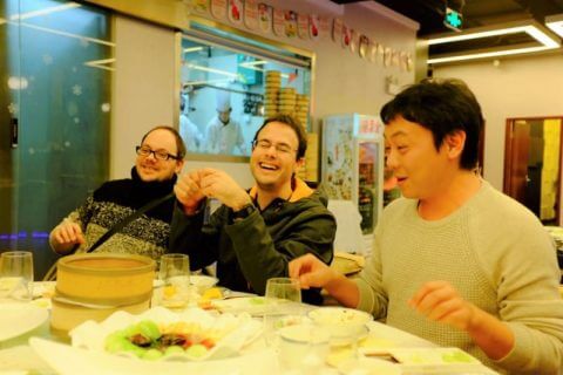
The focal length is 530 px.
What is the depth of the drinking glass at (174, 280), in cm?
161.4
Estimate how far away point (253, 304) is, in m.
1.604
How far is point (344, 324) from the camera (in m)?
1.347
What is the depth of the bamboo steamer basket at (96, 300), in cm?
125.6
